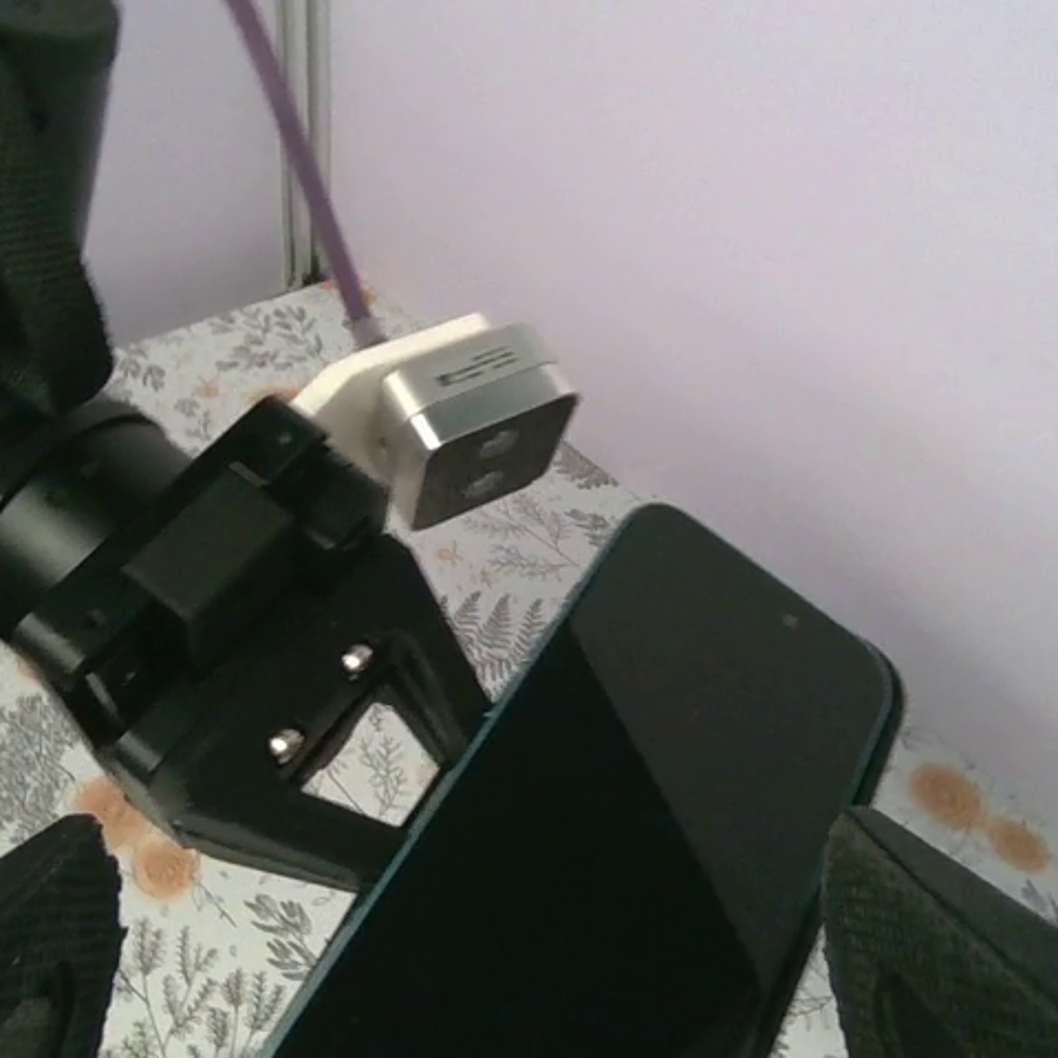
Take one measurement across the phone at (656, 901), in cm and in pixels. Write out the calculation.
Real size ≈ 7.5 cm
Edges: (453, 767), (792, 991)
Size in pixels = √((792 - 453)² + (991 - 767)²) = 406 px
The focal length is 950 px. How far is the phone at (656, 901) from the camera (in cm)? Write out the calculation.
Depth = focal length × real size / size in pixels = 950 × 7.5 / 406 = 17.5 cm
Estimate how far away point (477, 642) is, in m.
0.555
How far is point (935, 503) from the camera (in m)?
0.485
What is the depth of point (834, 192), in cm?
46.0
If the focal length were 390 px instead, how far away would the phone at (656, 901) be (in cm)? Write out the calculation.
Depth = focal length × real size / size in pixels = 390 × 7.5 / 406 = 7.2 cm
